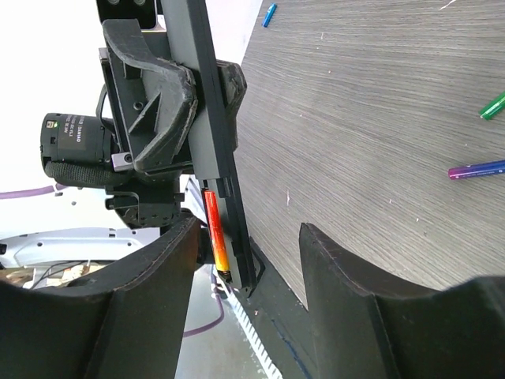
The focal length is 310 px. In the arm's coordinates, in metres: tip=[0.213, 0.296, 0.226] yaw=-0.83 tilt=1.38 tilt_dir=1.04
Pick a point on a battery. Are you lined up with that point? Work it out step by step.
Battery: pixel (215, 229)
Spot straight below the gripper: (247, 226)
Gap right in the picture ≈ -0.011 m
Gap up in the picture ≈ -0.001 m
Picture right, in the arm's axes = (cos(yaw), sin(yaw)) = (cos(-0.83), sin(-0.83)) = (0.675, -0.738)
Picture up, in the arm's axes = (-sin(yaw), cos(yaw)) = (0.738, 0.675)
Move = gap right * picture right + gap up * picture up = -0.011 * (0.675, -0.738) + (-0.001) * (0.738, 0.675) = (-0.008, 0.007) m
New position = tip + move = (0.213, 0.296) + (-0.008, 0.007) = (0.205, 0.303) m
Length of the move = sqrt((-0.008)^2 + 0.007^2) = 0.011 m
Lined up (within 0.02 m)? 0.011 < 0.02, so yes
